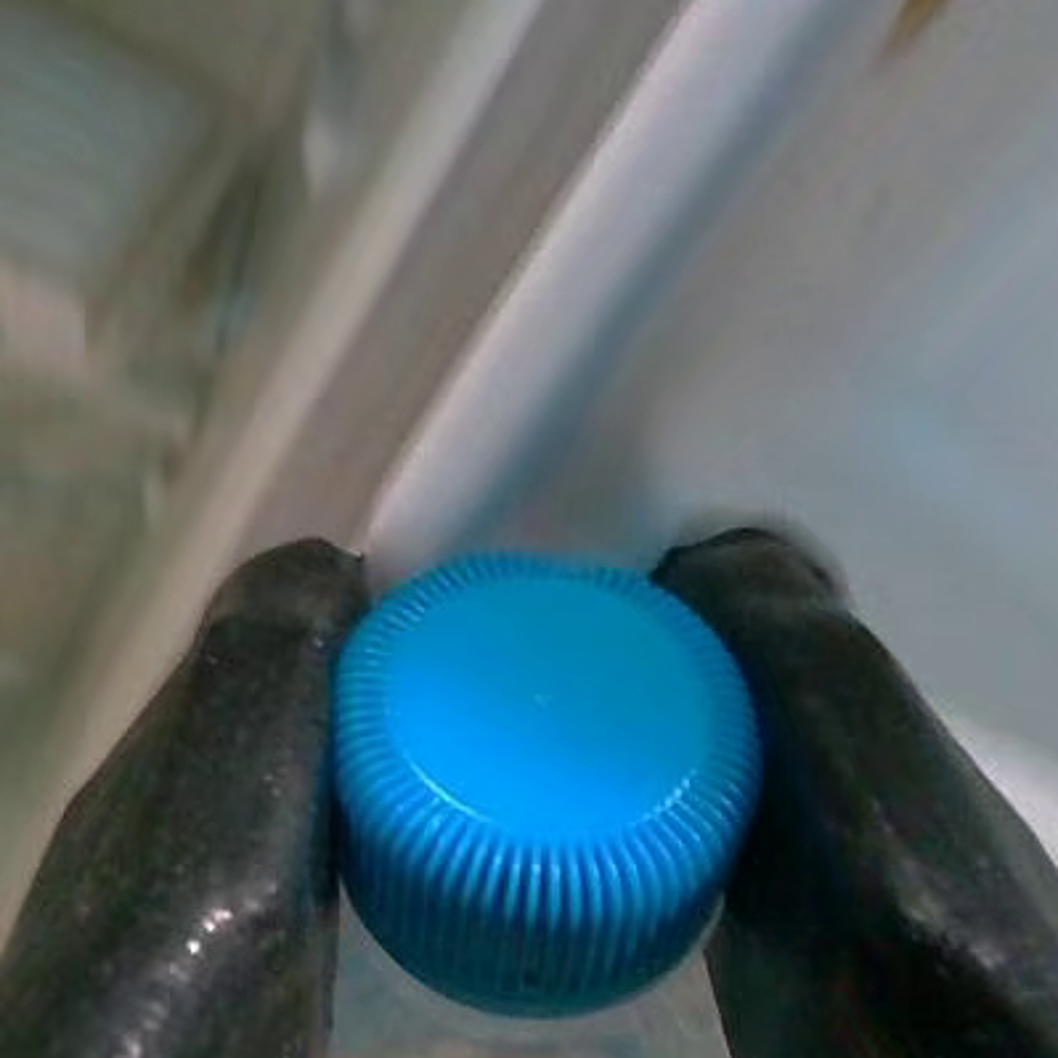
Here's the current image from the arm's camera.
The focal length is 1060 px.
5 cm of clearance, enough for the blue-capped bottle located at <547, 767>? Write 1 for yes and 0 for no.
1
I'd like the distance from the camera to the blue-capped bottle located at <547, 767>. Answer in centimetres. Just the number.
6.7
